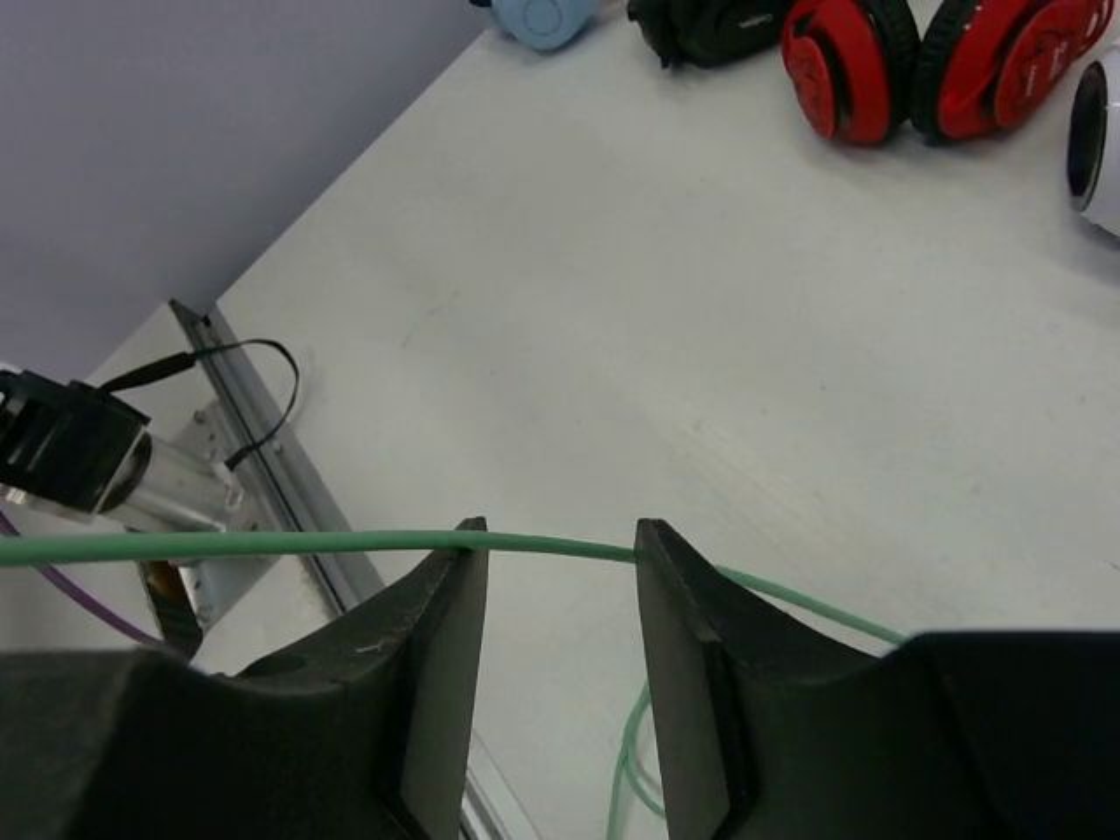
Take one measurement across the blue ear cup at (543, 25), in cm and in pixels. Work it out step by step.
Physical span ≈ 7.4 cm
Edges: (501, 25), (585, 25)
Span in the image = 585 − 501 = 84 px
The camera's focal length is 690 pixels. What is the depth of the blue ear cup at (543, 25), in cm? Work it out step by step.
Distance from the camera = focal length × physical span ÷ span in the image = 690 × 7.4 ÷ 84 = 60.8 cm
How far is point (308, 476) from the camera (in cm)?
51.9
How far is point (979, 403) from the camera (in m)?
0.335
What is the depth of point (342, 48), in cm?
65.9
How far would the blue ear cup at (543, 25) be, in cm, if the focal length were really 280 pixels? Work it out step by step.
Distance from the camera = focal length × physical span ÷ span in the image = 280 × 7.4 ÷ 84 = 24.7 cm
